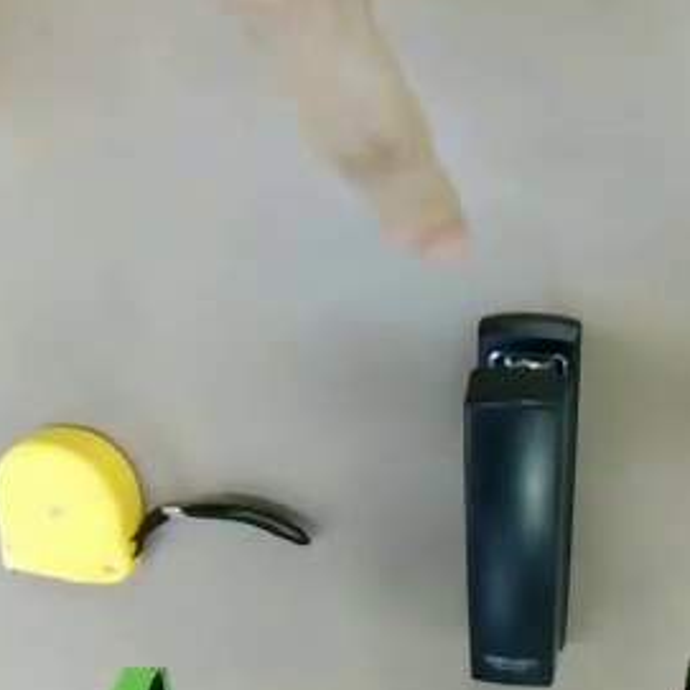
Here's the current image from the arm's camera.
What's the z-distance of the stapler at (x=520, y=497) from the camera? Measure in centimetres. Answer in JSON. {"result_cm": 25.4}
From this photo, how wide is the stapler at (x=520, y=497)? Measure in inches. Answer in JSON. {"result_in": 1.2}
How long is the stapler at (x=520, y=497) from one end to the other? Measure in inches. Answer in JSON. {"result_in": 4.7}
